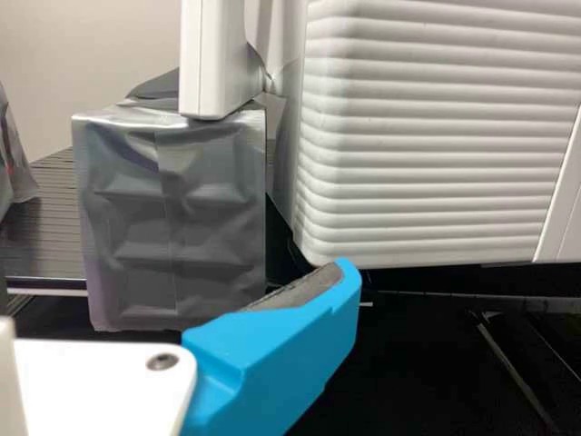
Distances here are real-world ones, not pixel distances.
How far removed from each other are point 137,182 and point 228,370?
15.2cm

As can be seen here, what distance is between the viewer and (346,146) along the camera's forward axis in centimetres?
18.3

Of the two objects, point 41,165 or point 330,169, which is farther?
point 41,165

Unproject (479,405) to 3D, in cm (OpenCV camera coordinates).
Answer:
(16.9, 16.7, 35.7)

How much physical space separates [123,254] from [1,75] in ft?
3.320

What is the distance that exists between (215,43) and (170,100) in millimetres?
69

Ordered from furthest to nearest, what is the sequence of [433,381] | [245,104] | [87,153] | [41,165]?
[41,165] → [433,381] → [245,104] → [87,153]

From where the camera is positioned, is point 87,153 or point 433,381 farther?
point 433,381

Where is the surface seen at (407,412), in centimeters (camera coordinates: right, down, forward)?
(10.2, 17.0, 34.9)

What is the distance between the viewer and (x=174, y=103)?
0.220 metres

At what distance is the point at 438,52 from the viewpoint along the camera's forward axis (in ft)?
0.542

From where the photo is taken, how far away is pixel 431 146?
0.183 m

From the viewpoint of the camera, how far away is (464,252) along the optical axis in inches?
8.15

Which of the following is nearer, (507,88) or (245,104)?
(507,88)

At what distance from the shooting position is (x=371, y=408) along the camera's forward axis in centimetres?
35.1

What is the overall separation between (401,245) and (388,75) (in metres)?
0.084

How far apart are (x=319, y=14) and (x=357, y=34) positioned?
20mm

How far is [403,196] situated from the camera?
193 mm

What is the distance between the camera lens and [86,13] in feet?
2.882

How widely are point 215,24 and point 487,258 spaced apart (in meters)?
0.174

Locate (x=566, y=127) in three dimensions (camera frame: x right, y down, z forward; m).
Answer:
(0.127, -0.042, 0.184)

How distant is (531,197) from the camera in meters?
0.198

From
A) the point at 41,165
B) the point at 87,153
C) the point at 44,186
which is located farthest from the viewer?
the point at 41,165
